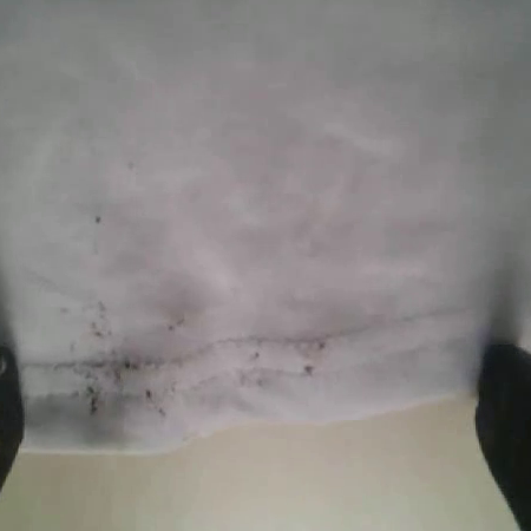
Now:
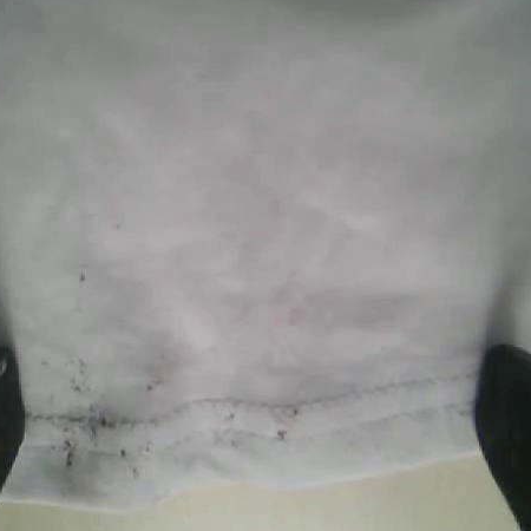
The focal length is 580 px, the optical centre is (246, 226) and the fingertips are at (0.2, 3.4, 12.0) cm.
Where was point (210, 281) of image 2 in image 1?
[227, 216]
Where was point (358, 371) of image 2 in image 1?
[382, 302]
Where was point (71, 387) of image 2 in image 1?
[92, 333]
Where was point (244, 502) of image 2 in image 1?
[274, 438]
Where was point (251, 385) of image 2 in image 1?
[274, 322]
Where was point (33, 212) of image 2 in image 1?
[40, 154]
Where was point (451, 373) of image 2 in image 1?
[476, 301]
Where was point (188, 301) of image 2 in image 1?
[206, 238]
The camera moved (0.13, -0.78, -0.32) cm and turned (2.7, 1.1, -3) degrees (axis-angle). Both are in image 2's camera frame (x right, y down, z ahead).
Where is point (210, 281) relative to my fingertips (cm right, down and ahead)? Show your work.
Match in image 1: (227, 216)
Lens distortion: small
Without the rotation = (227, 216) rotated by (-2.7, -1.1, 3) degrees = (216, 242)
Disparity in y = 242 − 281 = -39 px
Pixels from centre = 242 − 226 = 16 px
Depth = (focal length × move down − pixels from centre × move ahead) ÷ disparity = (580 × (-0.78) − 16 × (-0.32)) ÷ (-39) = (-452.4 − (-5.12)) ÷ (-39) = -447.28 ÷ (-39) = 11.5 cm
Right of the camera = (x − centre x) × depth ÷ focal length = (210 − 246) × 11.5 ÷ 580 = -0.7 cm
Down from the camera = (y − centre y) × depth ÷ focal length = (281 − 226) × 11.5 ÷ 580 = 1.1 cm
Offset = (right, down, depth) − fingertips = (-0.7, 1.1, 11.5) − (0.2, 3.4, 12.0) = (-0.9, -2.3, -0.5) cm
Between the fingers? no
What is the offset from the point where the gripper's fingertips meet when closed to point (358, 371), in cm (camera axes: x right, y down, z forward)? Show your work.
Match in image 1: (382, 302)
Lens distortion: small
Without the rotation = (382, 302) rotated by (-2.7, -1.1, 3) degrees = (366, 336)
Disparity in y = 336 − 371 = -35 px
Pixels from centre = 336 − 226 = 110 px
Depth = (focal length × move down − pixels from centre × move ahead) ÷ disparity = (580 × (-0.78) − 110 × (-0.32)) ÷ (-35) = (-452.4 − (-35.2)) ÷ (-35) = -417.2 ÷ (-35) = 11.9 cm
Right of the camera = (x − centre x) × depth ÷ focal length = (358 − 246) × 11.9 ÷ 580 = 2.3 cm
Down from the camera = (y − centre y) × depth ÷ focal length = (371 − 226) × 11.9 ÷ 580 = 3.0 cm
Offset = (right, down, depth) − fingertips = (2.3, 3.0, 11.9) − (0.2, 3.4, 12.0) = (2.1, -0.4, -0.1) cm
Between the fingers? maybe
